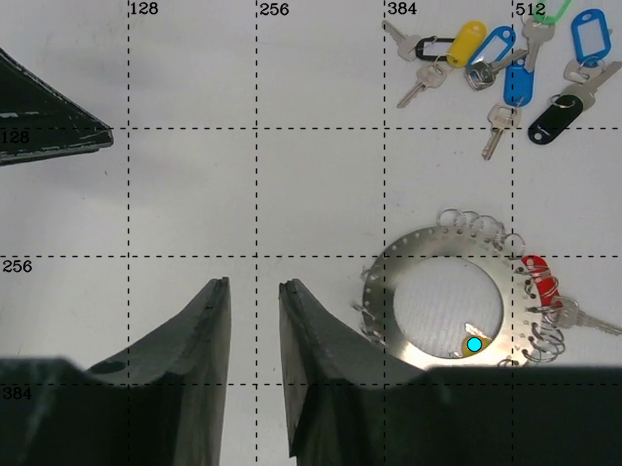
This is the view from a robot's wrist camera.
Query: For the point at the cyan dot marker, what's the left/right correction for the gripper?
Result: 18.0 cm right.
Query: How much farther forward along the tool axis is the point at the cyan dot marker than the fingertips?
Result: 7.0 cm.
